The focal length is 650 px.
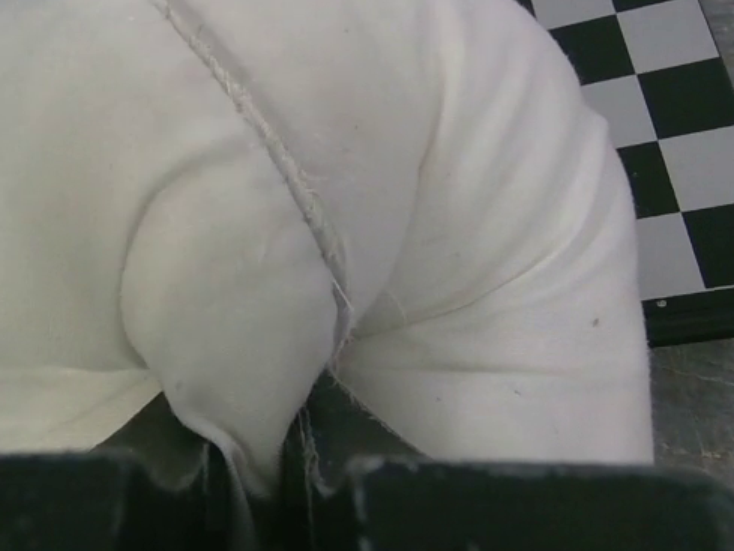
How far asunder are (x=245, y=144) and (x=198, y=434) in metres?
0.039

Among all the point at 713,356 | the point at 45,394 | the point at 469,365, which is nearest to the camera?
the point at 45,394

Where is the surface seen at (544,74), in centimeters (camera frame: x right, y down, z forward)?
(3.5, -4.0, 13.4)

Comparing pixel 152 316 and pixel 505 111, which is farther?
pixel 505 111

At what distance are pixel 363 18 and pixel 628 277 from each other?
0.080 m

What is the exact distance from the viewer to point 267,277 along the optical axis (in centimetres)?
8.9

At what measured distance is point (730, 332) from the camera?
0.984ft

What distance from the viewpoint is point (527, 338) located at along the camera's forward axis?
0.132m

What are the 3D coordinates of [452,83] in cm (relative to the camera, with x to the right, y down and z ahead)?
(1.5, -3.4, 11.8)

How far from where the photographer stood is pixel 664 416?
1.039 ft

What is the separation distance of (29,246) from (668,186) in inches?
11.17

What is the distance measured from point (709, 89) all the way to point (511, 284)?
0.243 metres

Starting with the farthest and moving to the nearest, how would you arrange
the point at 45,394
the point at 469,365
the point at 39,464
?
the point at 469,365 → the point at 45,394 → the point at 39,464

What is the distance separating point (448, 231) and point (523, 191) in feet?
0.059

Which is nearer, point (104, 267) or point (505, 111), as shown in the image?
point (104, 267)

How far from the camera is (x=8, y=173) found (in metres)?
0.095

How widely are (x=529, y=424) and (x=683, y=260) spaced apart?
0.657ft

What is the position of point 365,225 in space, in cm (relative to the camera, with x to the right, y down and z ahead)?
(-0.1, -0.8, 10.2)

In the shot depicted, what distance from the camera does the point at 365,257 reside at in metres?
0.103

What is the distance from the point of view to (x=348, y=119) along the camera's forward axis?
0.328 feet

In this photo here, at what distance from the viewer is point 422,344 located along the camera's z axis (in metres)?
0.129

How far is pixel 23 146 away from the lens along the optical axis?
93mm

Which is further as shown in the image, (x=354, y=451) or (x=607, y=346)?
(x=607, y=346)
